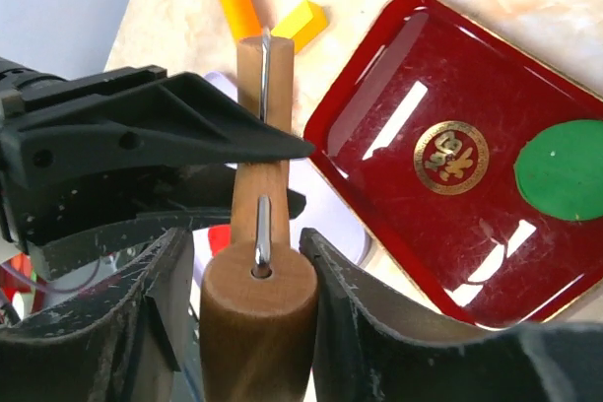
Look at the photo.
Q: If a fog effect that thickens with distance were added to this image, which of the green disc or the wooden rolling pin would look more washed out?
A: the green disc
Q: After exchanging the two side halves of this picture, would the left half contain the green disc?
A: yes
Q: If the picture loses rows of pixels from its top, does the wooden rolling pin outlast the green disc?
A: yes
Q: Horizontally in the camera view, the space between the wooden rolling pin and the green disc lies on which side of the green disc, left or right?
A: left
Q: If the camera's view of one object were obstructed by the other after lining them up, which would be getting obstructed, the green disc or the wooden rolling pin?
A: the green disc
